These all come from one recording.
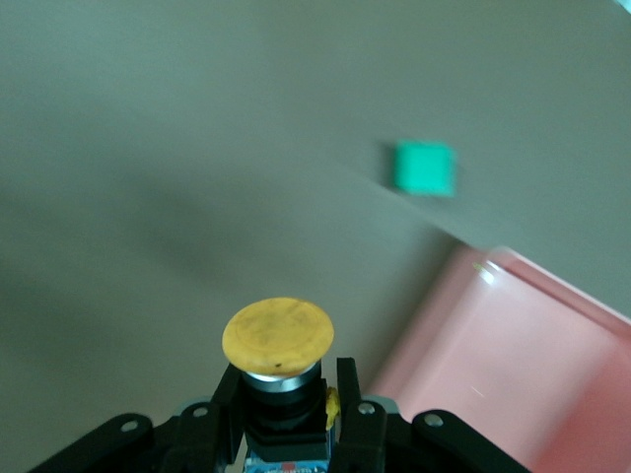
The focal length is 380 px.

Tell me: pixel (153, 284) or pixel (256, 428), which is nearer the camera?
Comparing pixel (153, 284) and pixel (256, 428), the smaller distance from the camera belongs to pixel (256, 428).
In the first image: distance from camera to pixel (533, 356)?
The scene depth at pixel (533, 356) is 46.2 cm.
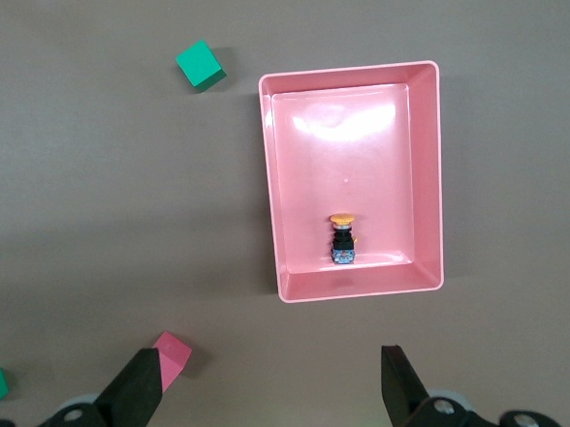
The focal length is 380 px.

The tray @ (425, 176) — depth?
The estimated depth of the tray @ (425, 176) from the camera is 56.4 cm.
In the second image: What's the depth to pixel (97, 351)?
From where the picture was taken, pixel (97, 351) is about 67.6 cm away.
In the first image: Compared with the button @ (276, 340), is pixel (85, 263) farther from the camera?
yes
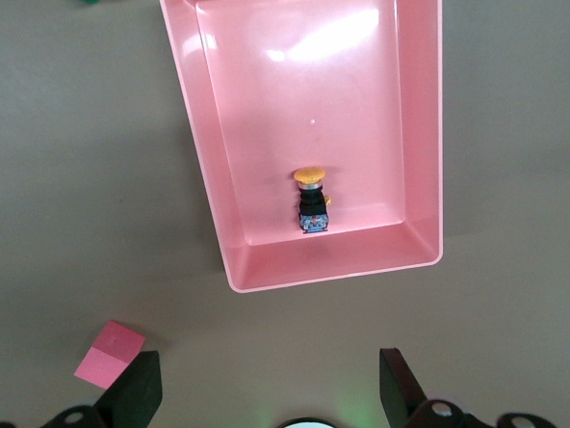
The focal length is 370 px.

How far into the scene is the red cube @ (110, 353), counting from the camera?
The camera is separated from the red cube @ (110, 353) by 51.2 cm.
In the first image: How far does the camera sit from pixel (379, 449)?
Pixel (379, 449) lies at roughly 9.2 cm from the camera.
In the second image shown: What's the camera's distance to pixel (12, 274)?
From where the picture was taken, pixel (12, 274) is about 65.2 cm away.
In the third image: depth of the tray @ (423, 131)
The camera sees the tray @ (423, 131) at a depth of 39.8 cm.
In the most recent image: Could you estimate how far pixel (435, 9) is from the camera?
Along the camera's viewing axis, pixel (435, 9) is 33.0 cm out.
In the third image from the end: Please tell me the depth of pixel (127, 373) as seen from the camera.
The distance between the lens and pixel (127, 373) is 46.3 cm.
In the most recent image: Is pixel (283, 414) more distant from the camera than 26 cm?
yes
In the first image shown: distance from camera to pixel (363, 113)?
Relative to the camera, pixel (363, 113) sits at a depth of 42.3 cm.
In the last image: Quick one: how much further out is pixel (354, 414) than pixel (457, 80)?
The extra depth of pixel (354, 414) over pixel (457, 80) is 19.9 cm.
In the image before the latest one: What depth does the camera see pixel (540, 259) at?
Measured from the camera, pixel (540, 259) is 62.9 cm away.
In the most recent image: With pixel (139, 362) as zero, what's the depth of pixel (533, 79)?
The range offset of pixel (533, 79) beyond pixel (139, 362) is 29.7 cm.
